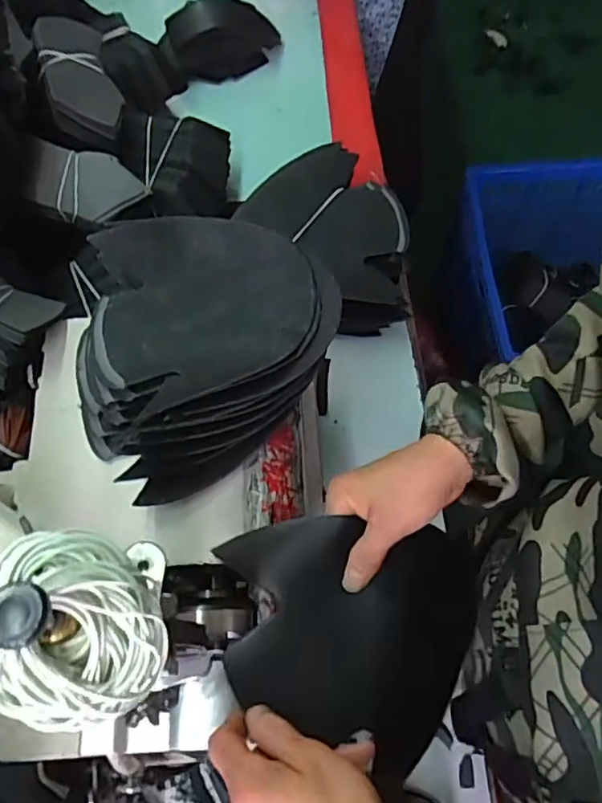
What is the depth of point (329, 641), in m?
0.39
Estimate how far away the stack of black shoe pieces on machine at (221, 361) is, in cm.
47.6
